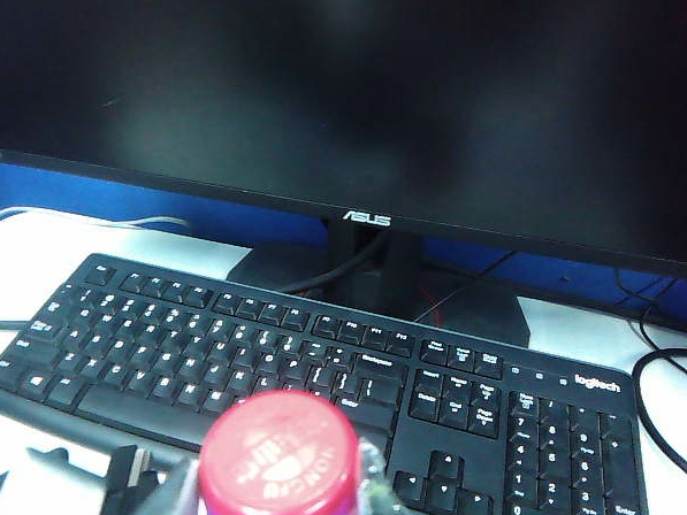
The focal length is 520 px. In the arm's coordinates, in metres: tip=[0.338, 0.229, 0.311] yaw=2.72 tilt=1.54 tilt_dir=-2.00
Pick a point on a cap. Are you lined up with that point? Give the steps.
Cap: pixel (281, 450)
Where the gripper would land if lowered straight down: (276, 462)
Offset right in the image: about 0.001 m
Offset up in the image: about 0.003 m
Image right, in the arm's axes = (cos(yaw), sin(yaw)) = (cos(2.72), sin(2.72)) = (-0.912, 0.409)
Image up, in the arm's axes = (-sin(yaw), cos(yaw)) = (-0.409, -0.912)
Move = offset right * image right + offset up * image up = 0.001 * (-0.912, 0.409) + 0.003 * (-0.409, -0.912) = (-0.002, -0.002) m
Goal = tip + move = (0.338, 0.229) + (-0.002, -0.002) = (0.336, 0.227) m
Length of the move = sqrt((-0.002)^2 + (-0.002)^2) = 0.003 m
Lined up (within 0.02 m)? 0.003 < 0.02, so yes
